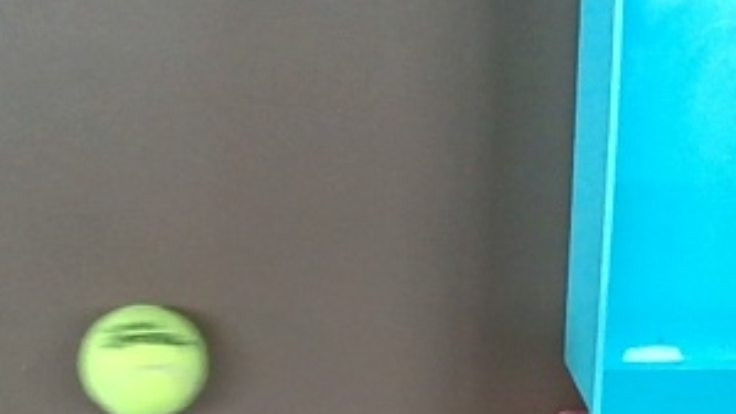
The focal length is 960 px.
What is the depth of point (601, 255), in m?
0.467
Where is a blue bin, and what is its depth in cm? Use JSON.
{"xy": [596, 104], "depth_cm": 48.4}
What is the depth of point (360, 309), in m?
0.572
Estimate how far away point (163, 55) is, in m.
0.536
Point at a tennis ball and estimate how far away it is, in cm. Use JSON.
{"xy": [141, 363], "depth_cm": 53.5}
